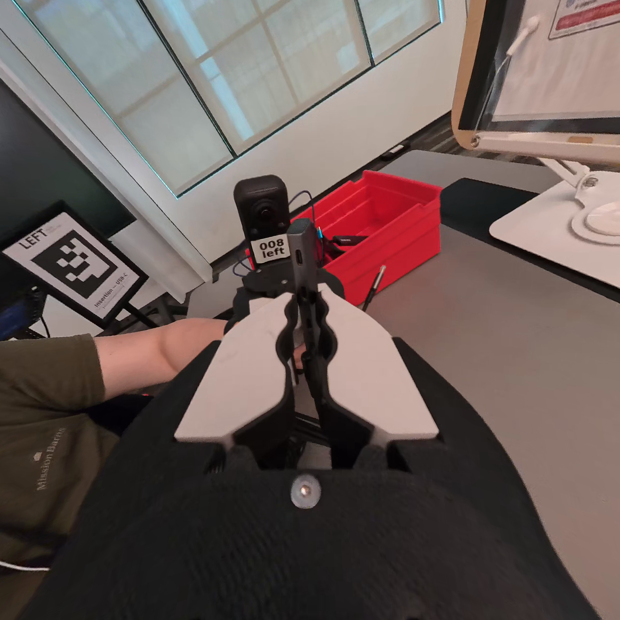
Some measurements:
Operator: Which of these two is further from the camera: the red bin at (x=379, y=234), the spot at pixel (x=413, y=442)?
Robot: the red bin at (x=379, y=234)
Operator: Which of these two is further from the camera: the spot at pixel (x=242, y=389), the loose plug at (x=375, y=281)?
Robot: the loose plug at (x=375, y=281)
Operator: Which of these two is further from the camera: the spot at pixel (x=344, y=158), the spot at pixel (x=214, y=114)?
Robot: the spot at pixel (x=344, y=158)
Operator: Which of these two is further from the camera: the spot at pixel (x=180, y=33), the spot at pixel (x=444, y=56)?
Robot: the spot at pixel (x=444, y=56)
Operator: Let me check the distance from the loose plug at (x=375, y=281) to the red bin at (x=379, y=234).
Robot: 6 cm
